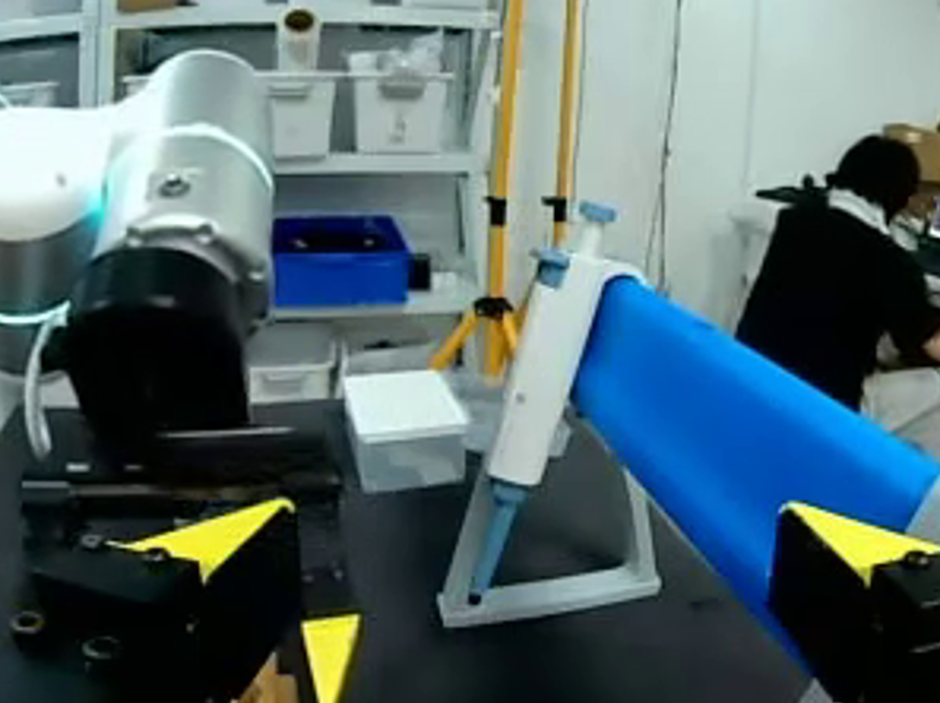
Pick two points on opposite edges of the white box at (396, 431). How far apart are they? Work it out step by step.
Physical span: about 10.6 cm
Edge pixels: (351, 437), (468, 422)
Apparent span = sqrt((468 - 351)^2 + (437 - 422)^2) = 118 px
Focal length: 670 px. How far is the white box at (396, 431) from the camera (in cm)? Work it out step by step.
Distance = focal length * physical span / apparent span = 670 * 10.6 / 118 = 60.2 cm
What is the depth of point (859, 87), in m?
2.943
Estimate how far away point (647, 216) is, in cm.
271.9
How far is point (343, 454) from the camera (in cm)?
64.4
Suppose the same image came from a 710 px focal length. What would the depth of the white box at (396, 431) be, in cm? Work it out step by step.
Distance = focal length * physical span / apparent span = 710 * 10.6 / 118 = 63.8 cm
